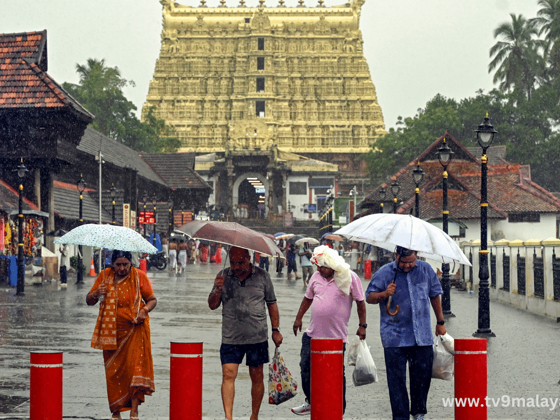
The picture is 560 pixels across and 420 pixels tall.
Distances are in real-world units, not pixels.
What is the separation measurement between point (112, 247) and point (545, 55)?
245ft

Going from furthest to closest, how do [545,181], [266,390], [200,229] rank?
[545,181] → [266,390] → [200,229]

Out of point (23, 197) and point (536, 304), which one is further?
point (23, 197)

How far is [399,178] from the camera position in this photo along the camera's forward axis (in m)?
52.1

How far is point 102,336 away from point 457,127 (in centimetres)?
6700

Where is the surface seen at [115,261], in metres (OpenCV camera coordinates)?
(-1.49, 0.46, 8.32)

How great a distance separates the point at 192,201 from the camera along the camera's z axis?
219ft

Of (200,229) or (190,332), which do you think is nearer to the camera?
(200,229)

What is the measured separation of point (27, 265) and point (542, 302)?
17.9m

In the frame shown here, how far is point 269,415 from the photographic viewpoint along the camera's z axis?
355 inches

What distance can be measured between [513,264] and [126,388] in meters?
18.3

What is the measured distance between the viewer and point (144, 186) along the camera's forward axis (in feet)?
191

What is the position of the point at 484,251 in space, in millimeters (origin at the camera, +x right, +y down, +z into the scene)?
(3860, 785, 17508)

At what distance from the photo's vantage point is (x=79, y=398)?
9.66 metres

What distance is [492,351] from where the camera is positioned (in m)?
14.2

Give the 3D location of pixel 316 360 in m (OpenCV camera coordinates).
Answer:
(0.29, 1.19, 7.27)

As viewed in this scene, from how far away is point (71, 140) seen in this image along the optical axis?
3680 cm

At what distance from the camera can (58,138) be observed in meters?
34.7

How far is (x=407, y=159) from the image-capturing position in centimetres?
7441

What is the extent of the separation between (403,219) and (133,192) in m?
38.3

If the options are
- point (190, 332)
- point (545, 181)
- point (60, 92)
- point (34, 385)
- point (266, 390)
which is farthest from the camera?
point (545, 181)

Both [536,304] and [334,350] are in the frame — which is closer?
[334,350]

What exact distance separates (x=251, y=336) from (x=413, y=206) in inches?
1366
